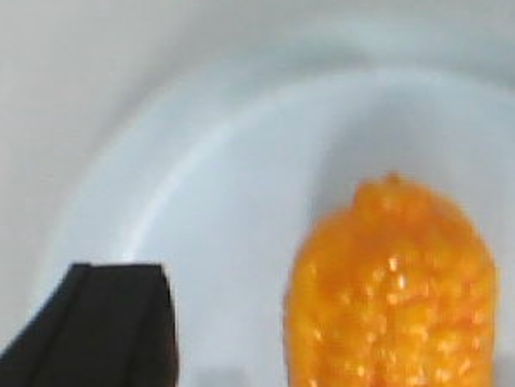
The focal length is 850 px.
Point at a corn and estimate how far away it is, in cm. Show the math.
Position in the image: (391, 297)
Edges: (286, 353), (491, 353)
Apparent size = 491 − 286 = 205 px
True size ≈ 4.2 cm
Distance = focal length × true size / apparent size = 850 × 4.2 / 205 = 17.4 cm
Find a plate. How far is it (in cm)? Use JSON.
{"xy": [210, 188], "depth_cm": 21.0}
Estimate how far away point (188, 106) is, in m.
0.209
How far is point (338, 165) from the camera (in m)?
0.203
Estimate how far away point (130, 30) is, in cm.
21.0
